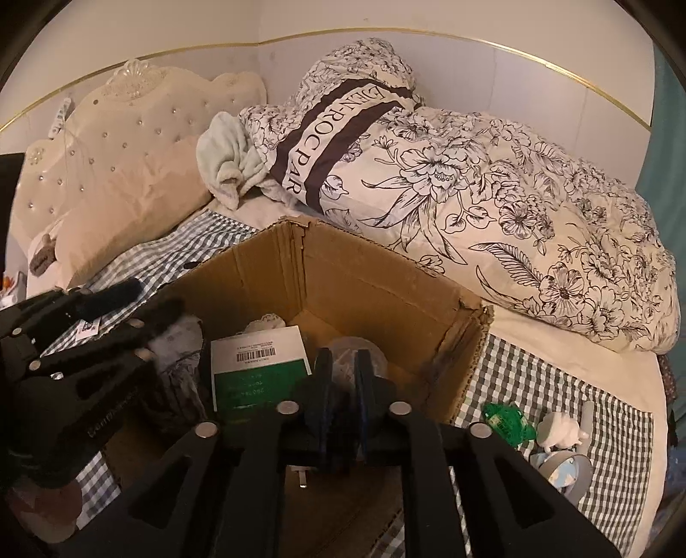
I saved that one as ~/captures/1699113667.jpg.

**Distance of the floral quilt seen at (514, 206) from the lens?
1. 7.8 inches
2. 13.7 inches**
2

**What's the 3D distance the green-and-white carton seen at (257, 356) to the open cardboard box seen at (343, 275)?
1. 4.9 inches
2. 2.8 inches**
1

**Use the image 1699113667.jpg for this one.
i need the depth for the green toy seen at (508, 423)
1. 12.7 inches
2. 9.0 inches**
2

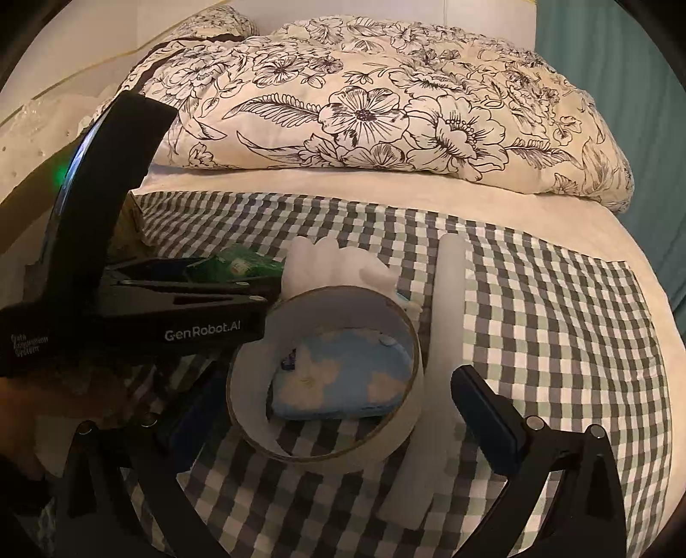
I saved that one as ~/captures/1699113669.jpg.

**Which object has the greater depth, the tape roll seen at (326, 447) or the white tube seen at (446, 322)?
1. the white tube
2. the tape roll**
1

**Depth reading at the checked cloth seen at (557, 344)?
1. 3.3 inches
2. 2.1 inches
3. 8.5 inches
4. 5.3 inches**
4

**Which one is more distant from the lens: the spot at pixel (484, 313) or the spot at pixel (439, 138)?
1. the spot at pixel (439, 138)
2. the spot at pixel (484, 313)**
1

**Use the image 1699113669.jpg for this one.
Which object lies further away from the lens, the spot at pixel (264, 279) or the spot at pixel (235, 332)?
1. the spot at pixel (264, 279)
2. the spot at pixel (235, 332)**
1

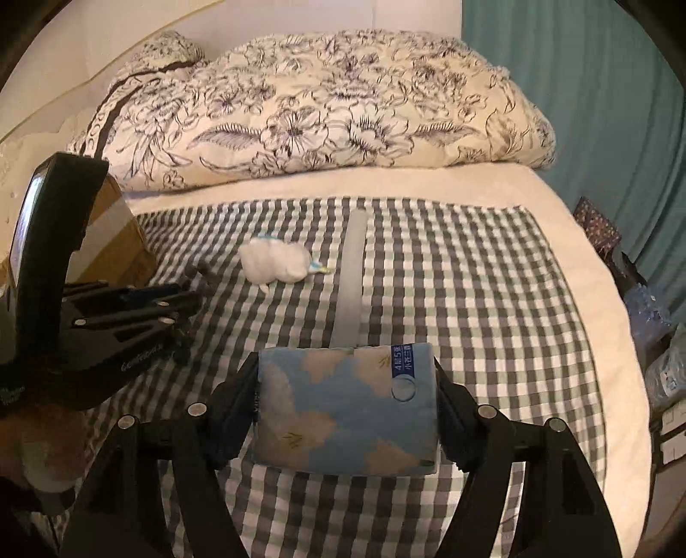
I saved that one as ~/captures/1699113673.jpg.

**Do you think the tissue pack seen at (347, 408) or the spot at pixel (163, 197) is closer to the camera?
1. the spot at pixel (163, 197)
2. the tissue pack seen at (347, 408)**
2

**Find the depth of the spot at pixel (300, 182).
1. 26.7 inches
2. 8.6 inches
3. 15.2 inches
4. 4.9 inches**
3

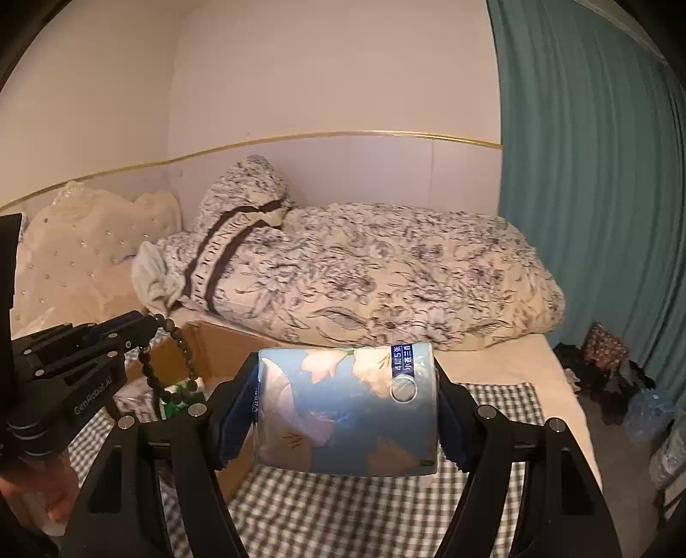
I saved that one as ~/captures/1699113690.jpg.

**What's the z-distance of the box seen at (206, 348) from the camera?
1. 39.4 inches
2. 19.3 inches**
2

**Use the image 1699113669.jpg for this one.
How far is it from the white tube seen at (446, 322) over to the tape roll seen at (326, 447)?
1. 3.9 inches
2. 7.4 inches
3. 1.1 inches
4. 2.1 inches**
1

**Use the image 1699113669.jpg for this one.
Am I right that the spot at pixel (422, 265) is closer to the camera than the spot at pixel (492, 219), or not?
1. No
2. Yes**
2

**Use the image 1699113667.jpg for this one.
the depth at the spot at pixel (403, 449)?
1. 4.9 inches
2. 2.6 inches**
2

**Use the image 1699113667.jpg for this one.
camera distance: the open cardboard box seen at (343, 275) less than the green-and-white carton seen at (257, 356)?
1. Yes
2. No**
2

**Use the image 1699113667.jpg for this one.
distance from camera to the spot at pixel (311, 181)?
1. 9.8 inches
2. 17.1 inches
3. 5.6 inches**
2

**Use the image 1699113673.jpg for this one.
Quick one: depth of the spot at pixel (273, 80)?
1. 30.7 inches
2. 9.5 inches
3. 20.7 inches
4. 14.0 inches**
4

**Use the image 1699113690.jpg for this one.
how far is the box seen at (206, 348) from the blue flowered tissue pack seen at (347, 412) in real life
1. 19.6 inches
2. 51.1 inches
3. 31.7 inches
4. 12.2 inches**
1

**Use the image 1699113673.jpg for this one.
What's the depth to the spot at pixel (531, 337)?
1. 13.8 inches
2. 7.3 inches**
2

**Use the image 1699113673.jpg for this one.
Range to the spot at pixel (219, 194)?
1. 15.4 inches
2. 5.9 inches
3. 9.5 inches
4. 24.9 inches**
1

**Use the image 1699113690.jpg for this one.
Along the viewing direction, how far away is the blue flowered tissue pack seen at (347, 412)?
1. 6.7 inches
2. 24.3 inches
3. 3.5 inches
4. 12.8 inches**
3

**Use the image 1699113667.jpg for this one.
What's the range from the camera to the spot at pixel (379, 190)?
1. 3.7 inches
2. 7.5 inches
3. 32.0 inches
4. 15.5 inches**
4

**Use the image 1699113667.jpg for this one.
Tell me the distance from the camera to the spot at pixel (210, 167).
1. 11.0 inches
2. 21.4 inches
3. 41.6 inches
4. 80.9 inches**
2

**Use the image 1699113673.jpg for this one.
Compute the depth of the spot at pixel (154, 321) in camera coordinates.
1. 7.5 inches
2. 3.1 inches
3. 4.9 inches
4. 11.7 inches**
3

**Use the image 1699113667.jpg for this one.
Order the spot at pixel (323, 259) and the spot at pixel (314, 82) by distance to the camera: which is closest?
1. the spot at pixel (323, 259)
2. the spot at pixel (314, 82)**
1

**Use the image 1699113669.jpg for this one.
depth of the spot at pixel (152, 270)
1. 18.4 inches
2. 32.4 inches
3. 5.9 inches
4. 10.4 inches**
3

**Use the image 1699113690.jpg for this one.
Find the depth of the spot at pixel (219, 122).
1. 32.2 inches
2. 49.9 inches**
2

